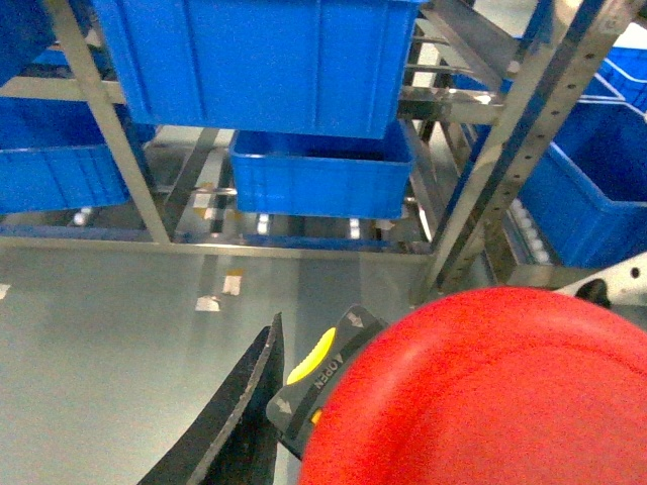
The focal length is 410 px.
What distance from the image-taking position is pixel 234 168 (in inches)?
36.73

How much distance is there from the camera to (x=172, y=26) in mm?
418

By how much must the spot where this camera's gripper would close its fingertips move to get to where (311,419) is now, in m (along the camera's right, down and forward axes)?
(-0.015, 0.023, 0.012)

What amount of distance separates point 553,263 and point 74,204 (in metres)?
1.112

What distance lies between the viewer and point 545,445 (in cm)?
6.6

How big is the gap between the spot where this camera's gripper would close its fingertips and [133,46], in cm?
46.7

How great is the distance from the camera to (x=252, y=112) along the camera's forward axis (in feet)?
1.615

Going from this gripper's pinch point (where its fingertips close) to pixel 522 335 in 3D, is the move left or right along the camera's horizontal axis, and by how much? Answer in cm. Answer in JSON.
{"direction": "right", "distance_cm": 3.1}

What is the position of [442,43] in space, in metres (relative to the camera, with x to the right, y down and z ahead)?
(0.253, -0.504, 0.974)

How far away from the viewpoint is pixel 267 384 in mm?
80

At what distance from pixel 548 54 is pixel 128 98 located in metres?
0.564

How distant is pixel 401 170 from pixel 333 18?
53.9 cm

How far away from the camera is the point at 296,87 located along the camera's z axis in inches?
18.45

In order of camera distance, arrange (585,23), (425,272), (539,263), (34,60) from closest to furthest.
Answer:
(585,23) → (34,60) → (539,263) → (425,272)

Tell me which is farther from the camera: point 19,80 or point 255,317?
point 255,317

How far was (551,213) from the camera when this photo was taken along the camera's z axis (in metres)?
0.894

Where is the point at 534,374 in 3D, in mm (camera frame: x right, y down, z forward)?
(36, 22, 75)

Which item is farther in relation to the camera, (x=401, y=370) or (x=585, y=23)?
(x=585, y=23)

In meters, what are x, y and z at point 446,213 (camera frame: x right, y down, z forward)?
(0.242, -0.089, 0.901)

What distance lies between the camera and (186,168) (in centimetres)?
107.1

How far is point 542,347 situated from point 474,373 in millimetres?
19

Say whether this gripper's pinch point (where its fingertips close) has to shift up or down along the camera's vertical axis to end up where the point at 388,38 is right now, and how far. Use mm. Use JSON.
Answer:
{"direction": "up", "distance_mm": 253}

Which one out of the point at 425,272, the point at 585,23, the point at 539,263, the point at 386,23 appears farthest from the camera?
the point at 425,272

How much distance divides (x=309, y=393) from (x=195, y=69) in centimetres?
45.3

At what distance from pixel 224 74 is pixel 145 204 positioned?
18.51 inches

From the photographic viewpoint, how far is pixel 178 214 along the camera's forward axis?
40.04 inches

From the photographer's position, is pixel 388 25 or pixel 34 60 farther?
pixel 34 60
